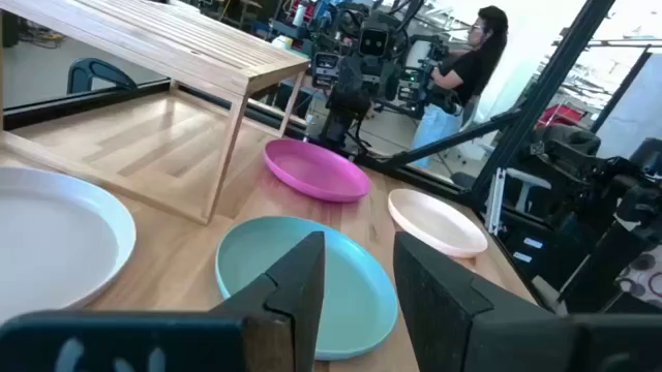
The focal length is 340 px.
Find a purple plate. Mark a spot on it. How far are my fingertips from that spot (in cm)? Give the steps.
Where the fingertips would meet: at (364, 247), depth ≈ 11.0 cm
Purple plate: at (311, 168), depth ≈ 62.6 cm
Ahead = object depth - fingertip depth = 62.6 - 11.0 = 51.6 cm
Right of the fingertips ≈ -5.0 cm
Down from the fingertips ≈ -5.6 cm
Distance = √(ahead² + right² + down²) = √(51.6² + (-5.0)² + (-5.6)²) = 52.1 cm
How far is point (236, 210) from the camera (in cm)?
41.8
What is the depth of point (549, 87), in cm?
66.1
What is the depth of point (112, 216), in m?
0.313
